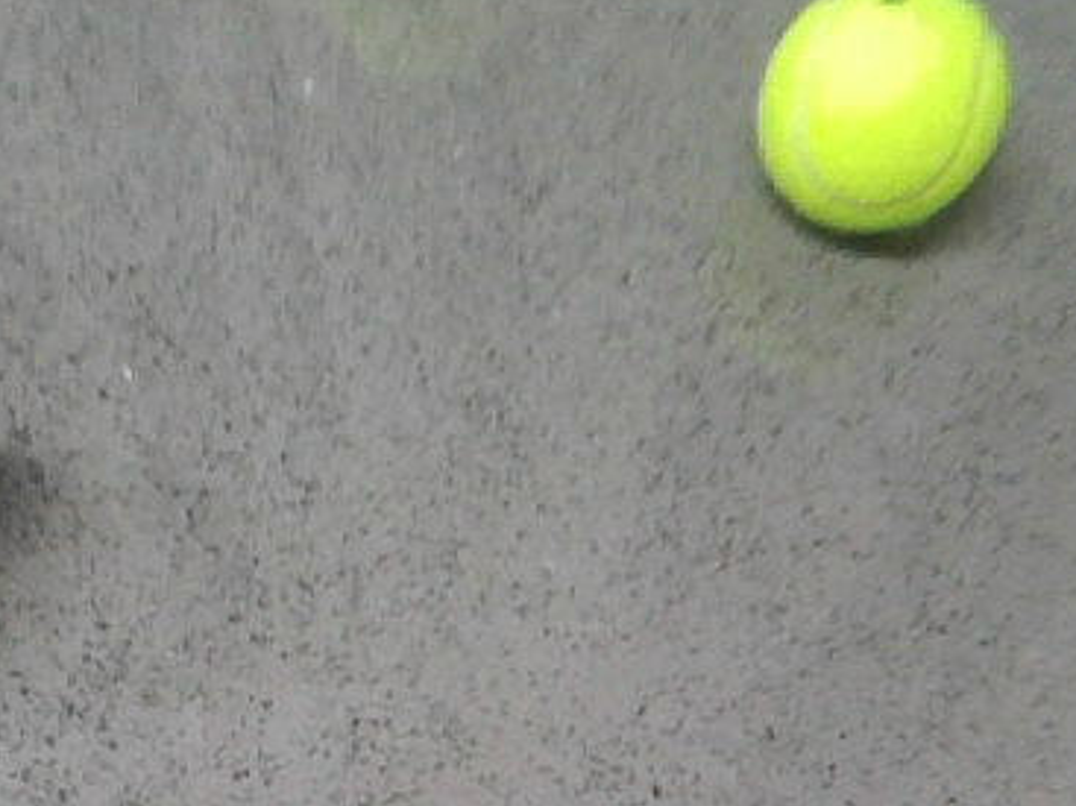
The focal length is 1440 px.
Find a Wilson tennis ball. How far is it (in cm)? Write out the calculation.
Position in the image: (883, 101)
Edge pixels: (760, 104), (1010, 104)
Apparent size = 1010 - 760 = 250 px
Physical size ~ 6.7 cm
Depth = focal length * physical size / apparent size = 1440 * 6.7 / 250 = 38.6 cm
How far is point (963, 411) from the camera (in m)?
0.41
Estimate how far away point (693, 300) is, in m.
0.42
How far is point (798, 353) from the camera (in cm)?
41.5
